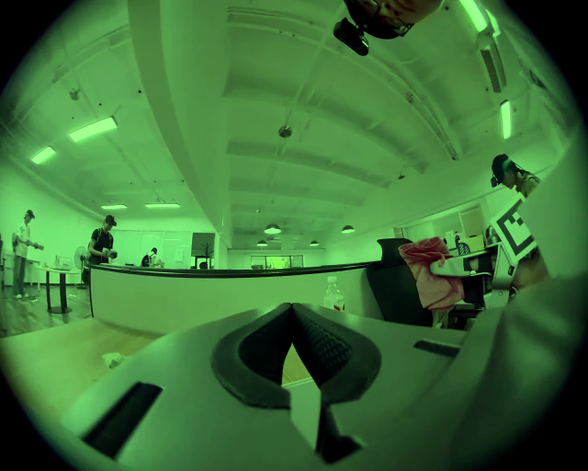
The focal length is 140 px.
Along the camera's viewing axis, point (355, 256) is 17.1 feet out.
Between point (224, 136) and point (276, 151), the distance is 3.9 feet.
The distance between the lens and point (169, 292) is 1.4 feet.
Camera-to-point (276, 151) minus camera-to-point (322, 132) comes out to 1.7 feet.
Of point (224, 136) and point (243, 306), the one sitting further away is point (224, 136).
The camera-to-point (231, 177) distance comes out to 11.5 feet.
